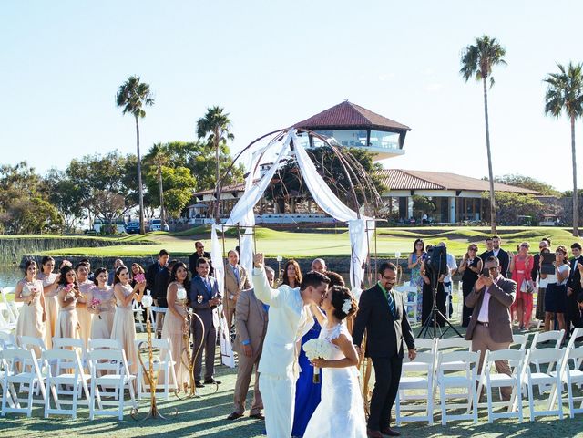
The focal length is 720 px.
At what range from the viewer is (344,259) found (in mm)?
30547

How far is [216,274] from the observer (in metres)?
12.4

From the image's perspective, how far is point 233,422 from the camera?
8422mm

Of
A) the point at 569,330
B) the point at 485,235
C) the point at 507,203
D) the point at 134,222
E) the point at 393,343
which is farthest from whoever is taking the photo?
the point at 134,222

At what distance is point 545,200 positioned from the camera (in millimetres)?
69250

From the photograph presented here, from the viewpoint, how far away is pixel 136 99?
60.1m

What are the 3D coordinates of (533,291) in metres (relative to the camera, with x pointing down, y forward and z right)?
(1.50, 15.05, 5.02)

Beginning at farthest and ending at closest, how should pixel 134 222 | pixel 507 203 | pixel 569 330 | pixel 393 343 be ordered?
pixel 134 222 → pixel 507 203 → pixel 569 330 → pixel 393 343

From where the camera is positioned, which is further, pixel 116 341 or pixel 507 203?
pixel 507 203

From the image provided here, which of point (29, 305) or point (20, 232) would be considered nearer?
point (29, 305)

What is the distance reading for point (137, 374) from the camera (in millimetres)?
9820

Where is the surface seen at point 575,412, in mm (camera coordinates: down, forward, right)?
(2265, 8477, 3320)

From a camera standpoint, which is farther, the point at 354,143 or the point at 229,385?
the point at 354,143

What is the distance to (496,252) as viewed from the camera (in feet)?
49.2

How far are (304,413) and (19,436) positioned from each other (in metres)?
3.10

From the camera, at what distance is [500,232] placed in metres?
48.2

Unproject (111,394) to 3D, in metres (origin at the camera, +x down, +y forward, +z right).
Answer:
(2.27, 9.37, -2.33)

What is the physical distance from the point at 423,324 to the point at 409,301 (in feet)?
4.72

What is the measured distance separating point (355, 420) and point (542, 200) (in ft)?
221

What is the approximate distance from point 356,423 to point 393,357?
187 cm

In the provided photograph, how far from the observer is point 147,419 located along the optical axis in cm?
858

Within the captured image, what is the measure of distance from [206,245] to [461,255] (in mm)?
19436

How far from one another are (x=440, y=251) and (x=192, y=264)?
16.6 feet
